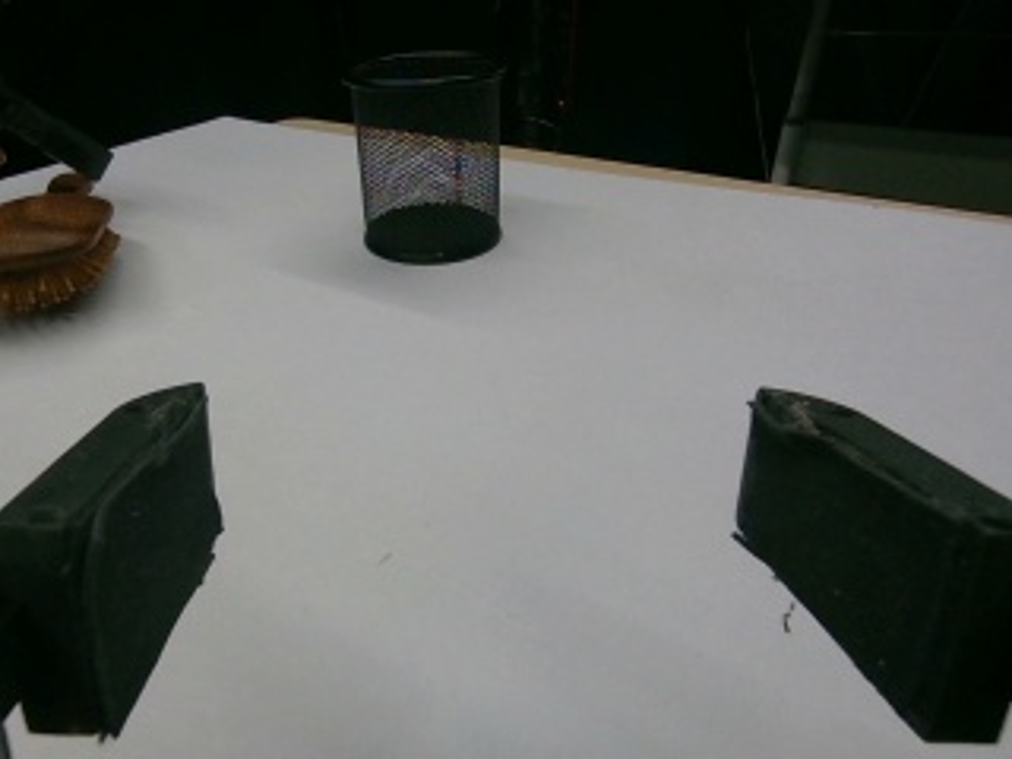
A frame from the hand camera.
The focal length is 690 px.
Verify: width of the cup @ (425, 93) > 53 mm? Format: JSON
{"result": true}
What's your best estimate of how long the cup @ (425, 93) is (millimetres)? Format: JSON
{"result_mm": 124}
